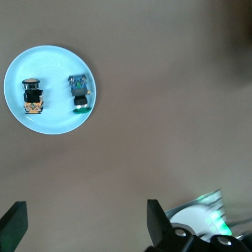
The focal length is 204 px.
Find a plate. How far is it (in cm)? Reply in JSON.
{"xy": [50, 63], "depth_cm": 40.9}
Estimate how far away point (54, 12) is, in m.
0.38
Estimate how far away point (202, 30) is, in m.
0.42
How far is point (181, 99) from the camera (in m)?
0.48
